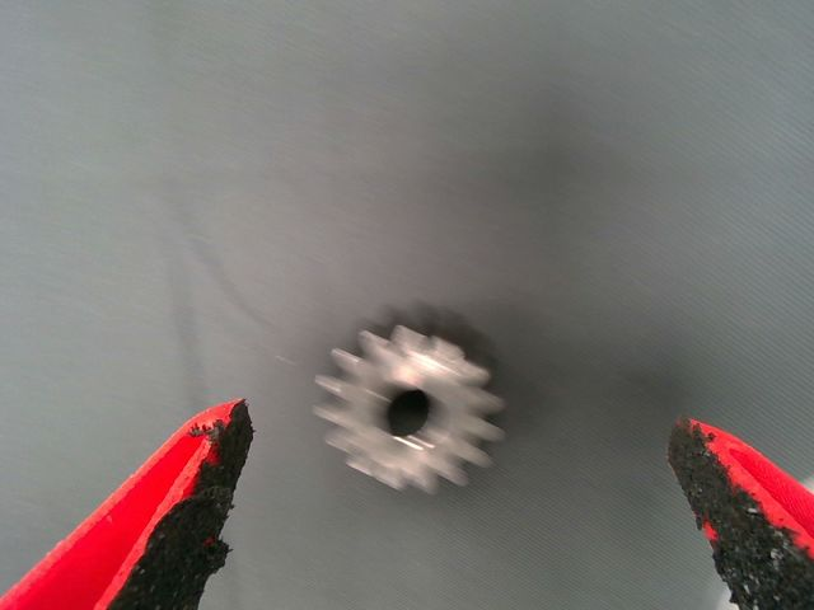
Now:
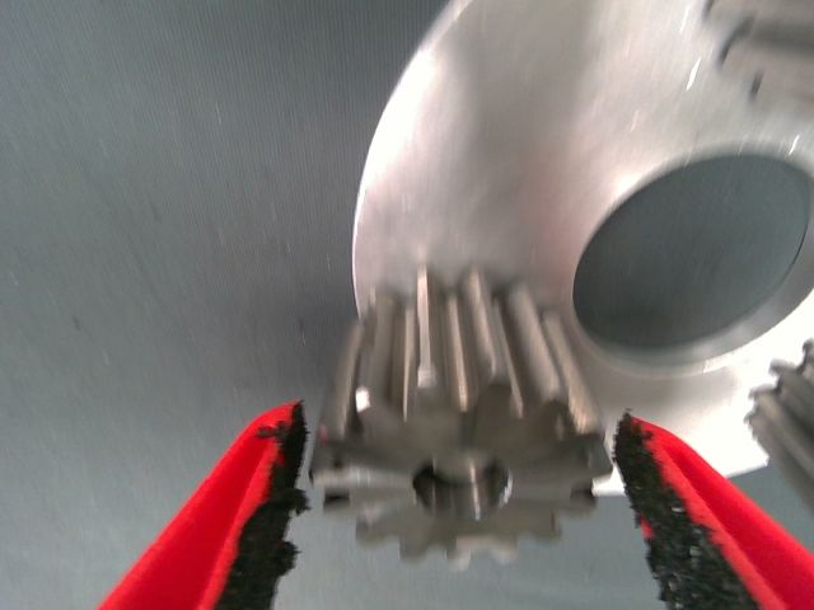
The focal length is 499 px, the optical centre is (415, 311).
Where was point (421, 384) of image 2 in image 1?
moved
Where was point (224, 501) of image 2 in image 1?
on the gripper
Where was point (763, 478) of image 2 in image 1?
out of view
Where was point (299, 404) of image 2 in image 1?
on the gripper
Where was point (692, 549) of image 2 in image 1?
on the gripper
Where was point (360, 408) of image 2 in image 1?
moved
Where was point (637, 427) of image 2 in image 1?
on the gripper
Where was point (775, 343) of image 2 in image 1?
out of view
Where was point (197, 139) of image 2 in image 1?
[612, 534]
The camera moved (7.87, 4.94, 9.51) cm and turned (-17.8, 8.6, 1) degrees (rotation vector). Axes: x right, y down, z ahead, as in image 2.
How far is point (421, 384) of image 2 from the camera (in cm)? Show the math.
Match in image 1: it moved, so can't triangulate
Depth by eye ≈ 7.2 cm
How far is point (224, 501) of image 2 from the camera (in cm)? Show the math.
Match in image 1: it moves with the camera, so can't triangulate
Depth by eye ≈ 7.0 cm
